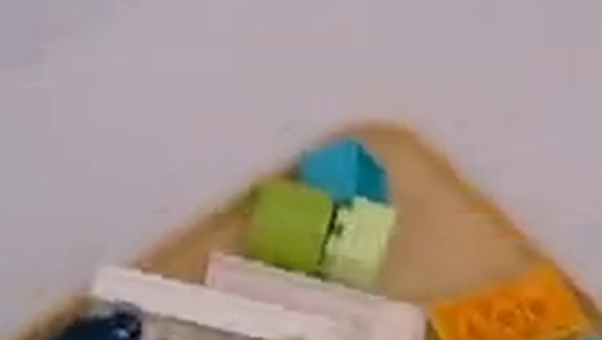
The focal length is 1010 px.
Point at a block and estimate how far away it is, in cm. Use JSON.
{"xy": [294, 215], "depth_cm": 43.8}
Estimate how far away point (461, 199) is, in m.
0.49
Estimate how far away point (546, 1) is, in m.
0.58
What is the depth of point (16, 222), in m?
0.45
